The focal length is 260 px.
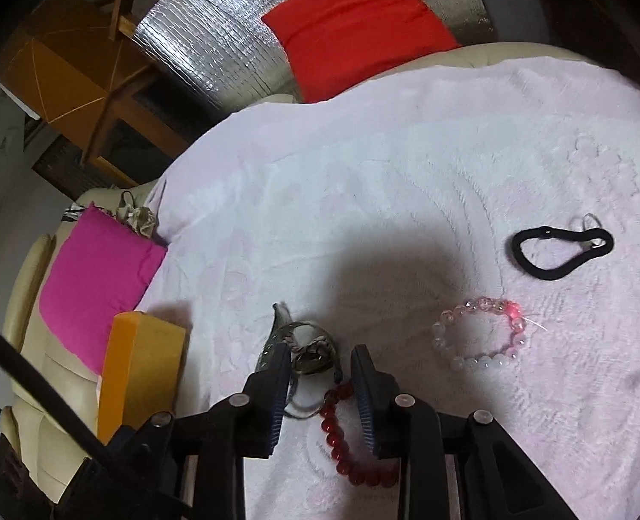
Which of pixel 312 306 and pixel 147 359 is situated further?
pixel 147 359

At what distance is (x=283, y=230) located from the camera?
0.847ft

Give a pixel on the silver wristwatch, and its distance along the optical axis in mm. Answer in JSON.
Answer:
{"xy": [300, 348], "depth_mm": 166}

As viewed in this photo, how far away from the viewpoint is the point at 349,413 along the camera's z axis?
12.9 centimetres

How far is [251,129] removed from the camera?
440mm

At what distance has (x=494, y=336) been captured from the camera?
4.26 inches

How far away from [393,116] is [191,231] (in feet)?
1.39

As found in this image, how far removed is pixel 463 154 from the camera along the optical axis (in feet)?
0.57

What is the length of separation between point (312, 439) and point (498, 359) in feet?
0.39

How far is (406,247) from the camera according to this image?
0.17m

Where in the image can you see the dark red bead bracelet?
[347, 442]

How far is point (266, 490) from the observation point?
126mm

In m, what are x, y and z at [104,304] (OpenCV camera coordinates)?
(-0.493, 0.091, 0.441)

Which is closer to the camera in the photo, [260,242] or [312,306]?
[312,306]

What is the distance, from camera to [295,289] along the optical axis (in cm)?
20.5

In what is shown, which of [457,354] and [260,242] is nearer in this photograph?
[457,354]

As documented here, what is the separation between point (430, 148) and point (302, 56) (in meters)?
0.53

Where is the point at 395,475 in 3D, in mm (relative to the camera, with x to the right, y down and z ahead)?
(39, 109, 95)

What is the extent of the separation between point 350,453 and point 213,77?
3.395ft
